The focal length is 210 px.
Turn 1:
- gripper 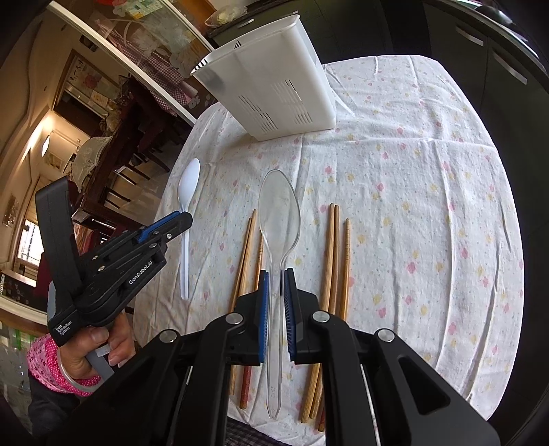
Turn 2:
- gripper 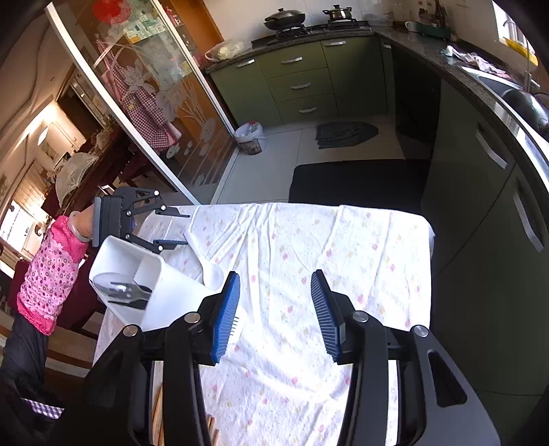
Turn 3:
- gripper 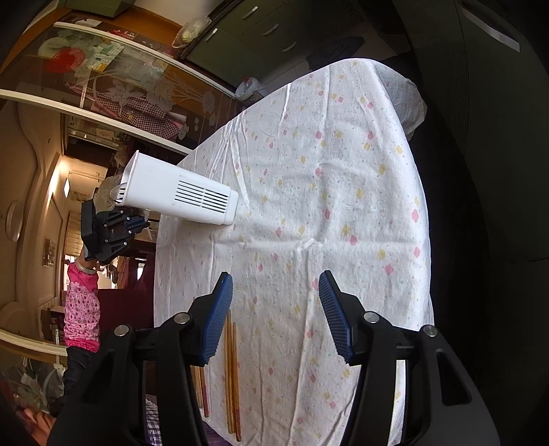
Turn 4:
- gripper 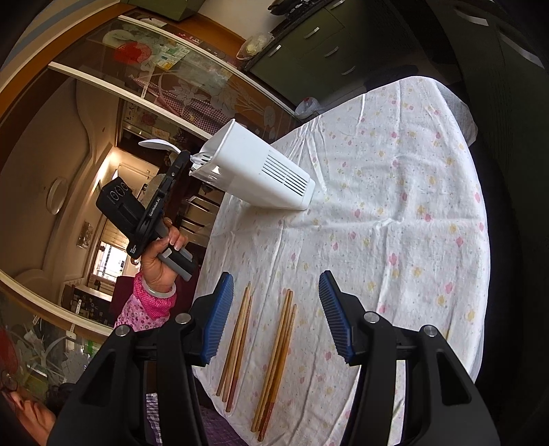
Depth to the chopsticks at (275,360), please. About 9.4 inches
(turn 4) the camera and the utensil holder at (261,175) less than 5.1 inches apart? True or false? False
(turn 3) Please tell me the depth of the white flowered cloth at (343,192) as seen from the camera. About 7.5 inches
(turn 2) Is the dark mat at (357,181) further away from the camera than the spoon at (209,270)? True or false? True
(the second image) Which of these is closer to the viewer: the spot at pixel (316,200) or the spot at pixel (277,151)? The spot at pixel (316,200)
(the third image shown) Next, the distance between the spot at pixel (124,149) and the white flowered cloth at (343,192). About 98.9 inches
